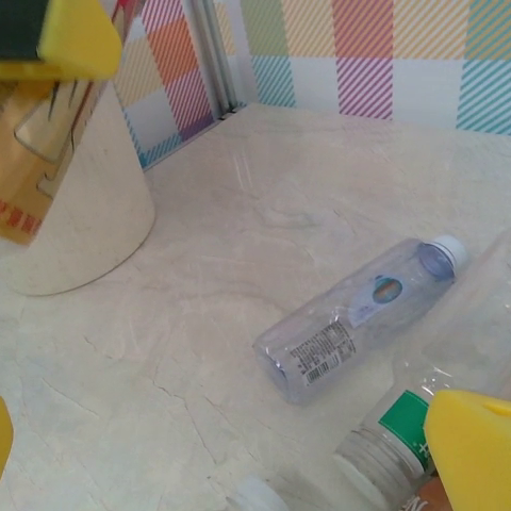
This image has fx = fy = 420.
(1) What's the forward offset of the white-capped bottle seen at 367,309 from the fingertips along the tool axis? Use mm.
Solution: roughly 180 mm
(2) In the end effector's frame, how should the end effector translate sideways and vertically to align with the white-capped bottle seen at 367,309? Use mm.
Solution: 109 mm to the right, 90 mm down
